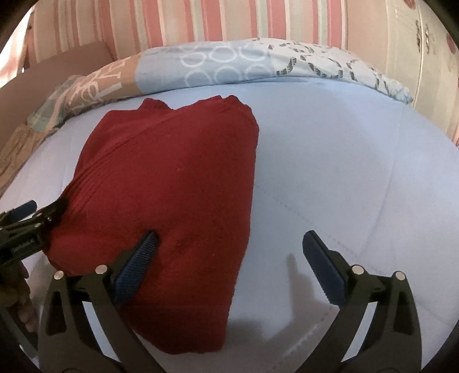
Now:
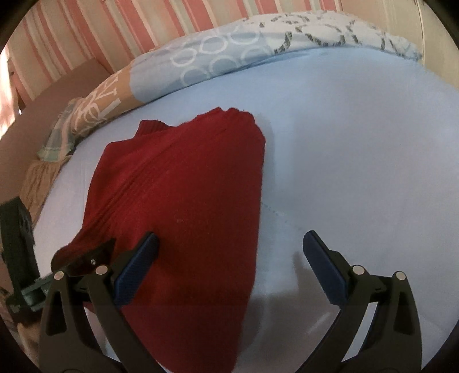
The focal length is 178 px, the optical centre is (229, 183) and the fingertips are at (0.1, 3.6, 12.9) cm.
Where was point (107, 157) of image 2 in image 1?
[106, 122]
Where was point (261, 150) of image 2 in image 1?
[256, 135]
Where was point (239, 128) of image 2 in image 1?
[237, 111]
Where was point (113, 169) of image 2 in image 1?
[111, 132]
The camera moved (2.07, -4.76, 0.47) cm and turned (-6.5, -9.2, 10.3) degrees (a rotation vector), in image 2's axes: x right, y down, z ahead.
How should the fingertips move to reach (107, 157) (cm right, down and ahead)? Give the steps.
Same point in image 1: (106, 122)
Lens distortion: too large to triangulate
Depth by eye ~ 19.6 cm
Right of the camera ~ -16.4 cm
Down from the camera ~ -3.6 cm
Offset = (right, down, depth) - fingertips = (-16.4, -3.6, 19.6) - (0.1, 3.6, 12.9) = (-16.5, -7.2, 6.7) cm
Between the fingers? no
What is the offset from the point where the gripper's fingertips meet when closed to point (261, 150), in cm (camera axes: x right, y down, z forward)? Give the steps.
Same point in image 1: (256, 135)
Lens distortion: small
With the camera's turn undone = (256, 135) rotated by (6.5, 9.2, -10.3) degrees = (276, 103)
Parallax in y = 103 - 150 = -47 px
Pixels from centre = 103 - 183 = -80 px
Depth = (focal length * move down - pixels from centre * move ahead) / parallax = (178 * (-4.76) - (-80) * 0.47) / (-47) = (-847.28 - (-37.6)) / (-47) = -809.68 / (-47) = 17.2 cm
Right of the camera ~ 3.2 cm
Down from the camera ~ -3.3 cm
Offset = (right, down, depth) - fingertips = (3.2, -3.3, 17.2) - (0.1, 3.6, 12.9) = (3.1, -6.9, 4.3) cm
Between the fingers? no
